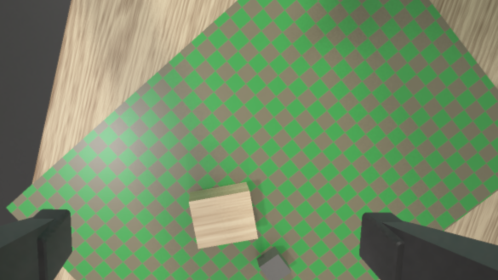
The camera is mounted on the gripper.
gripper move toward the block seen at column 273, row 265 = Right: 7.1 centimeters, down: 14.3 centimeters and forward: 30.5 centimeters
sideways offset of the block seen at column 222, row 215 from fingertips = Right: 2.0 centimeters
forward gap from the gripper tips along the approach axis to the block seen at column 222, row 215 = 29.3 centimeters
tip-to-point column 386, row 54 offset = Right: 17.4 centimeters, up: 5.9 centimeters and forward: 32.9 centimeters
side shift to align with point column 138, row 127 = Left: 6.2 centimeters
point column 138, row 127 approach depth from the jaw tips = 33.3 centimeters
